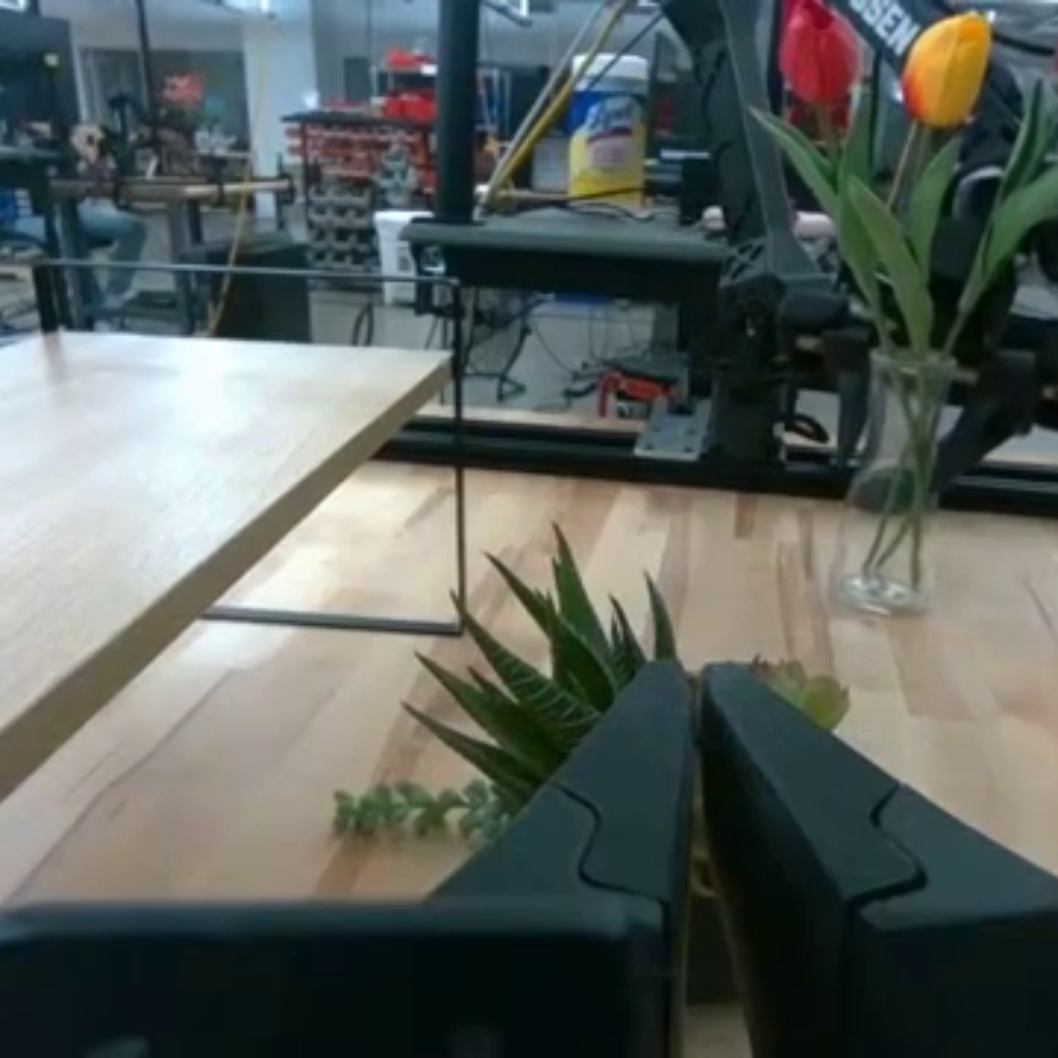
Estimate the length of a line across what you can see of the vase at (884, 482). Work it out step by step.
Real span ≈ 4.7 cm
Opposite edges: (852, 479), (934, 489)
Apparent span = sqrt((934 - 852)^2 + (489 - 479)^2) = 83 px
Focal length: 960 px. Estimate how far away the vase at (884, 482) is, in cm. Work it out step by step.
Depth = focal length * real span / apparent span = 960 * 4.7 / 83 = 54.4 cm
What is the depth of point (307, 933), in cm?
3.5
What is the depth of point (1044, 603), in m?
0.591
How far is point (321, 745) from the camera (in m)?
0.400
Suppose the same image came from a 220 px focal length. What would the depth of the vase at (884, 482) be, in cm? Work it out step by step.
Depth = focal length * real span / apparent span = 220 * 4.7 / 83 = 12.5 cm
